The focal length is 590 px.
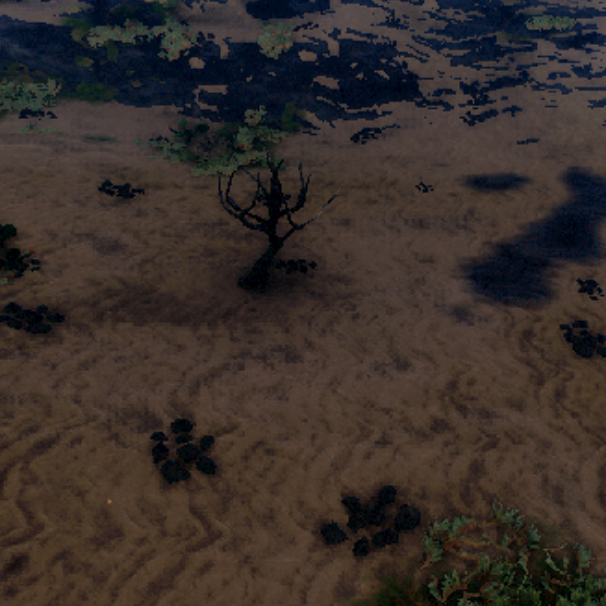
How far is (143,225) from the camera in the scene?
10631mm

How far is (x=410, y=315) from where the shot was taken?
854cm

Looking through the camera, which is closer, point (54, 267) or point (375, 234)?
point (54, 267)

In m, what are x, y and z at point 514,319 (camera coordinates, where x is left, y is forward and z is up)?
(-3.18, 8.57, -0.27)

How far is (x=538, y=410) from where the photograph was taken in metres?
6.72

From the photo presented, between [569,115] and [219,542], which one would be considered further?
[569,115]

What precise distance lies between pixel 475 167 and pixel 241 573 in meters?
11.0

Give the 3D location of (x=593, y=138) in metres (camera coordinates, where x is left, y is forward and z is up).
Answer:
(-6.92, 13.73, 3.85)

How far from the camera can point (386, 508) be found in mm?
5258

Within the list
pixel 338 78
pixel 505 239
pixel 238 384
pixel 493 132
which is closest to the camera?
pixel 238 384

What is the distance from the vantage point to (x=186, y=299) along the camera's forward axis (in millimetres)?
8473

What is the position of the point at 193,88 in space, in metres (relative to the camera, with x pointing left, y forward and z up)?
(2.79, 17.00, 5.65)

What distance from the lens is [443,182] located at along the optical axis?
42.2 feet

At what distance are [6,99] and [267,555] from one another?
15.3 m

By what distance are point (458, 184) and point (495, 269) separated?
138 inches

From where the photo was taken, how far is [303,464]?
5.72m

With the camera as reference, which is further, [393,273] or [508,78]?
[508,78]

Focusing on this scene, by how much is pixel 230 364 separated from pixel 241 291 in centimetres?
182

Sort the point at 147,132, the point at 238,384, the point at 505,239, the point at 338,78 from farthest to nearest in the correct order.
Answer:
the point at 338,78 > the point at 147,132 > the point at 505,239 > the point at 238,384

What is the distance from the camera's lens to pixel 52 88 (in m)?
16.9

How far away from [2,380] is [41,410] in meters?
0.68

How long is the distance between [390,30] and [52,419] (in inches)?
630

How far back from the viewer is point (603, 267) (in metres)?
9.90
